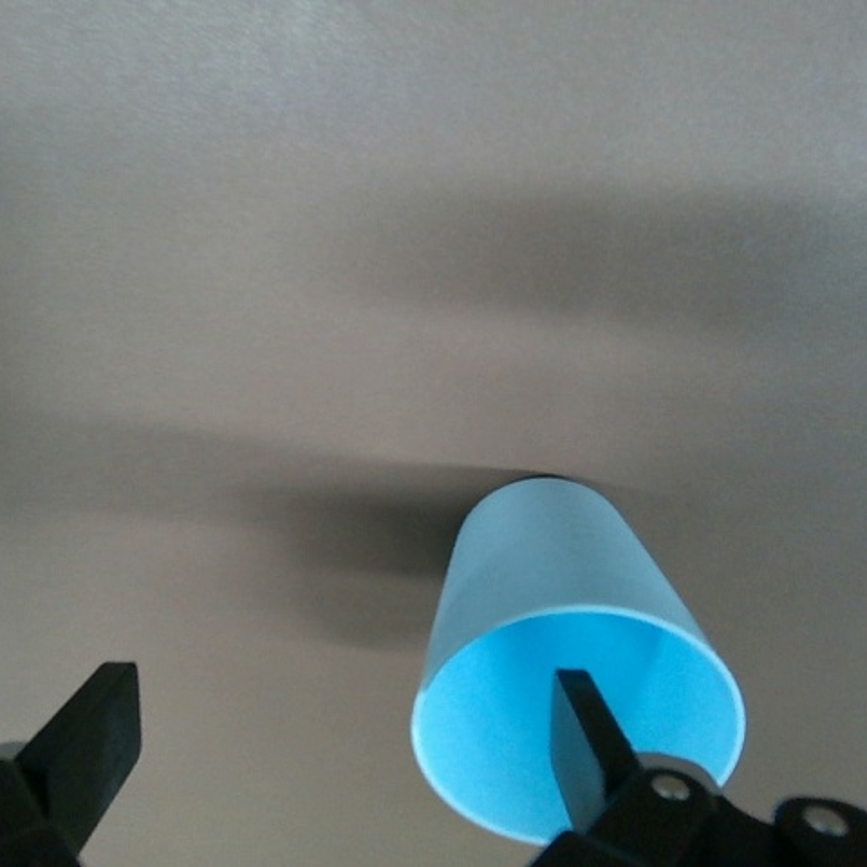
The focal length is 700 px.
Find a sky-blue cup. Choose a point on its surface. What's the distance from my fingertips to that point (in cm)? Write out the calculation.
Where the fingertips would meet: at (346, 705), depth ≈ 16.4 cm
Sky-blue cup: at (555, 587), depth ≈ 16.2 cm
Forward = object depth − fingertip depth = 16.2 − 16.4 = -0.2 cm
Right of the fingertips ≈ 4.9 cm
Down from the fingertips ≈ -2.8 cm
Total distance = √(forward² + right² + down²) = √((-0.2)² + 4.9² + (-2.8)²) = 5.6 cm
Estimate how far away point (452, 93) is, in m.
0.18
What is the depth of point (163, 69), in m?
0.19
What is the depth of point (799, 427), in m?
0.21
